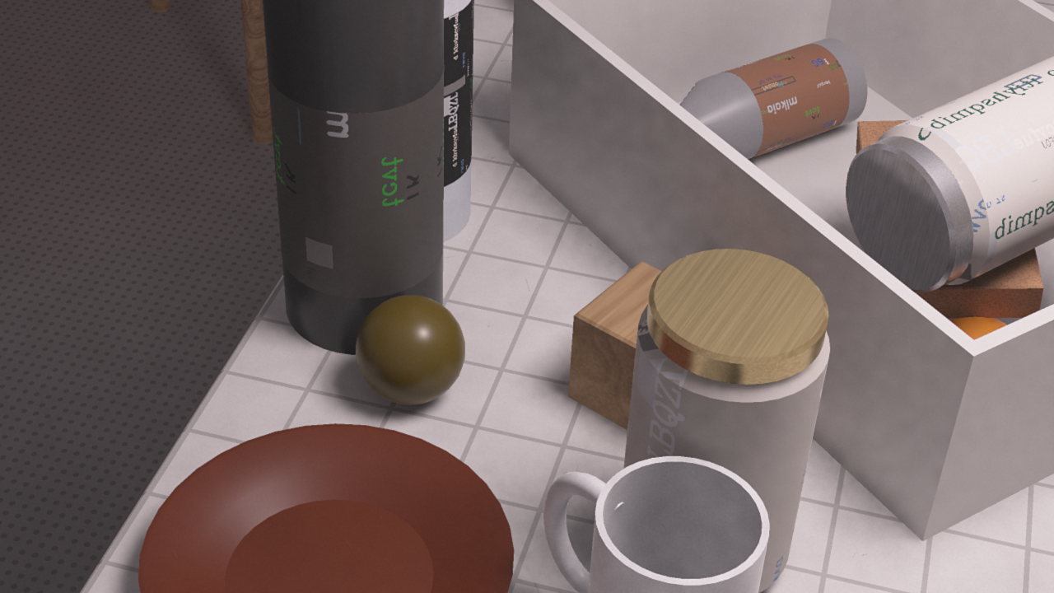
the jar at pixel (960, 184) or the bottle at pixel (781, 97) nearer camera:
The jar.
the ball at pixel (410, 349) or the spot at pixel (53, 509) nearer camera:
The ball at pixel (410, 349).
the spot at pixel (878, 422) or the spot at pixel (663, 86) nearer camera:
The spot at pixel (878, 422).
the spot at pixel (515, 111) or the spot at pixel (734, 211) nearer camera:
The spot at pixel (734, 211).
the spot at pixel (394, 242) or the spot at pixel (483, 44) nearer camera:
The spot at pixel (394, 242).
